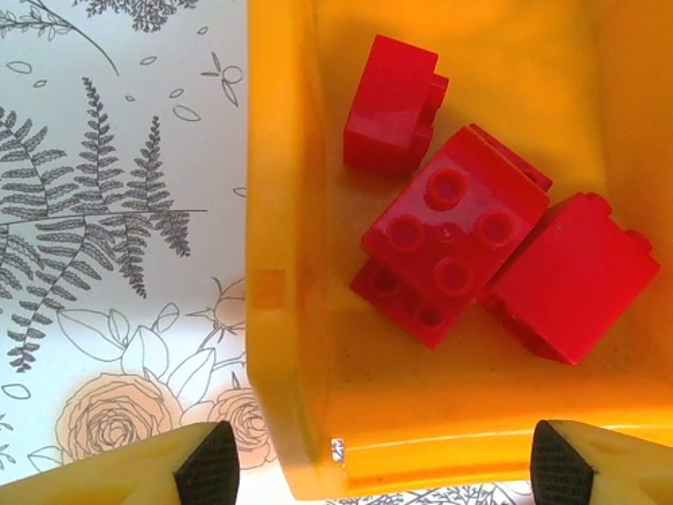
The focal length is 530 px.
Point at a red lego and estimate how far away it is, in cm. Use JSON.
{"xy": [401, 94], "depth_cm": 15.0}
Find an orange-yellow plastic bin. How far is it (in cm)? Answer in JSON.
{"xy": [629, 57], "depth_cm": 17.0}
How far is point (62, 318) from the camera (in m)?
0.172
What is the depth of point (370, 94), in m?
0.150
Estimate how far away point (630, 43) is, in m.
0.169
